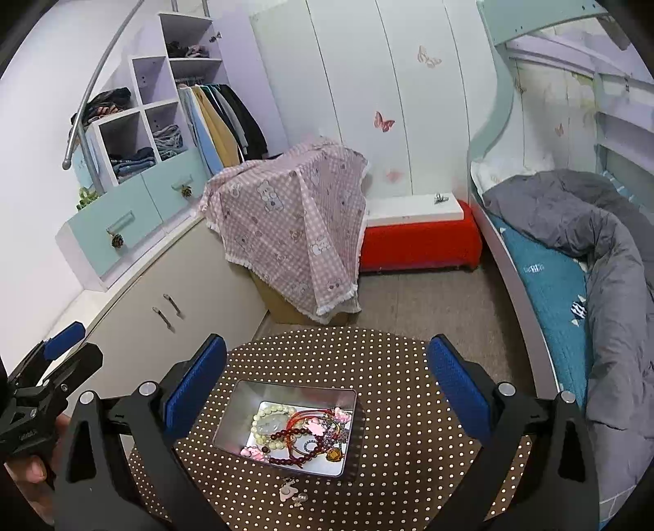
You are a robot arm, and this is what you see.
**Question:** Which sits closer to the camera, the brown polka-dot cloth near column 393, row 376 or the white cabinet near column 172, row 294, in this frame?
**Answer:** The brown polka-dot cloth is the nearer one.

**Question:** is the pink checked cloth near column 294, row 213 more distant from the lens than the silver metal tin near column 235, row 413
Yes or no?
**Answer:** yes

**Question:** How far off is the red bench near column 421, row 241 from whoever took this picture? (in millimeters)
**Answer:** The depth is 1314 mm.

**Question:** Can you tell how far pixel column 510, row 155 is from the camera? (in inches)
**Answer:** Looks like 44.5 in.

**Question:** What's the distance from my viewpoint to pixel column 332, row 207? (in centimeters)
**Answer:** Somewhere near 105.8 cm.

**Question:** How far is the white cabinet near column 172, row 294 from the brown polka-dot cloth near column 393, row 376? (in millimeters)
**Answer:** Around 841 mm, point to point.

